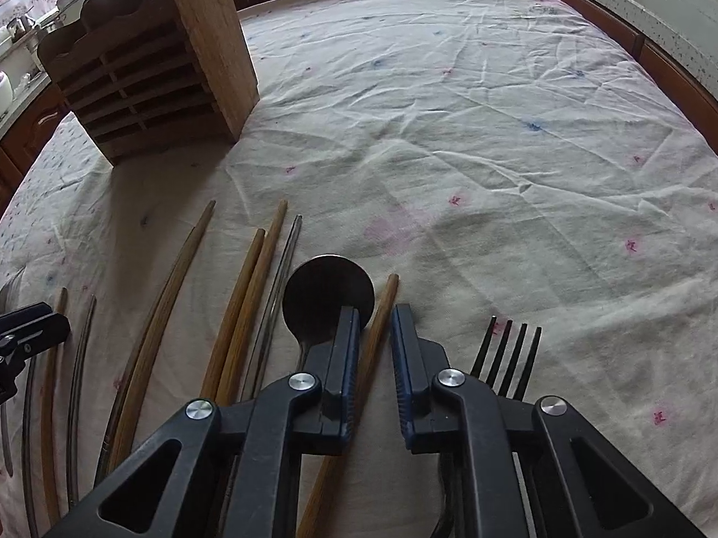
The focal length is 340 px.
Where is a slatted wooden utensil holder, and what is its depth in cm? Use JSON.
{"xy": [153, 65], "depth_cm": 15.8}
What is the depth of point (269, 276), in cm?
14.6
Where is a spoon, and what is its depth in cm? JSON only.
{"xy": [330, 283], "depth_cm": 12.9}
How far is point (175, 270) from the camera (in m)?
0.153
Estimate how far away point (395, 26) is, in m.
0.295
